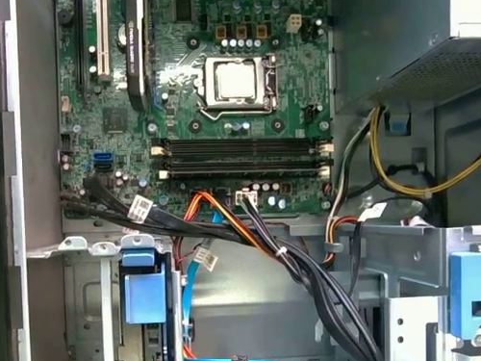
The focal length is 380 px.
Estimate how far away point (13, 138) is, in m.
0.19
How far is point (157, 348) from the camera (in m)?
0.21
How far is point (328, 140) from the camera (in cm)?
34.1
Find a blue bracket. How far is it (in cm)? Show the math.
Location: (474, 270)
Edge pixels: (474, 252), (474, 336)
Size in the image = 336 - 252 = 84 px
True size ≈ 4.5 cm
Depth = focal length · true size / size in the image = 380 · 4.5 / 84 = 20.4 cm
